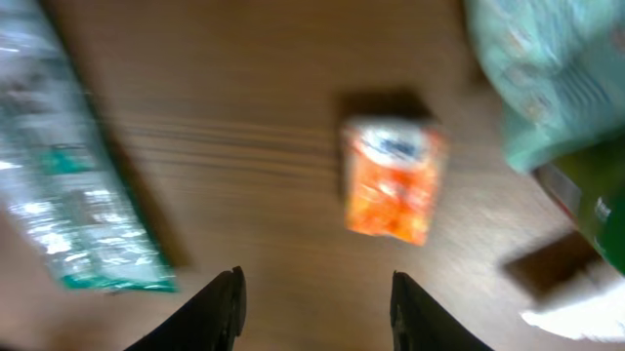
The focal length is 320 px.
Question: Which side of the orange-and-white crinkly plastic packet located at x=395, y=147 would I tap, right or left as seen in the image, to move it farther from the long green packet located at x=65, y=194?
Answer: left

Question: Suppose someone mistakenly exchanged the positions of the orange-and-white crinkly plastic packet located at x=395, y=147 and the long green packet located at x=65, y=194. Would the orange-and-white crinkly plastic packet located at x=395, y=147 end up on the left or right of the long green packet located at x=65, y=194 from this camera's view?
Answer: left

